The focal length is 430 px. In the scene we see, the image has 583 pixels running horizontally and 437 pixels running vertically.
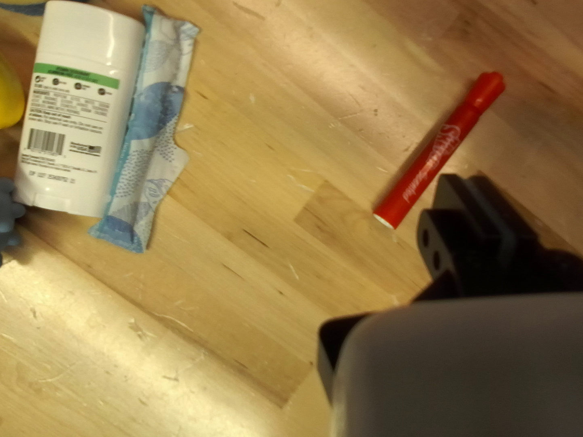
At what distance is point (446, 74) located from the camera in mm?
289

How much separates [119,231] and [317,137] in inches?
5.40

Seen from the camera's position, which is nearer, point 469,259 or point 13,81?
point 469,259

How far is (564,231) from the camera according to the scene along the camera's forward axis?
0.31 m

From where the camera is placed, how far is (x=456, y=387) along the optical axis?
65mm

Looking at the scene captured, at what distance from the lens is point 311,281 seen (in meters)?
0.29

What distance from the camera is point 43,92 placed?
0.768 ft

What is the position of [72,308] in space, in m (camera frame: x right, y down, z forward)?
(-0.140, 0.057, 0.271)

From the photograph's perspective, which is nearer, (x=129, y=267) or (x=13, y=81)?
(x=13, y=81)

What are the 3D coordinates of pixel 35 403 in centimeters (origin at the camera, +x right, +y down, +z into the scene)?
(-16.5, 11.9, 27.2)

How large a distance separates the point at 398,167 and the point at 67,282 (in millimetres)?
227

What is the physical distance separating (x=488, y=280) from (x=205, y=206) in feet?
0.66

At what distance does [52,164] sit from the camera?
0.23 metres

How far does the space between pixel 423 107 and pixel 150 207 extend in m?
0.19

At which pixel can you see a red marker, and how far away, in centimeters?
[439,151], 28.1 centimeters

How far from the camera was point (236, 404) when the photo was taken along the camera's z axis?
0.941 ft

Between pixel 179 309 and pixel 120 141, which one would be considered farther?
pixel 179 309

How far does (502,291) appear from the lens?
104 mm
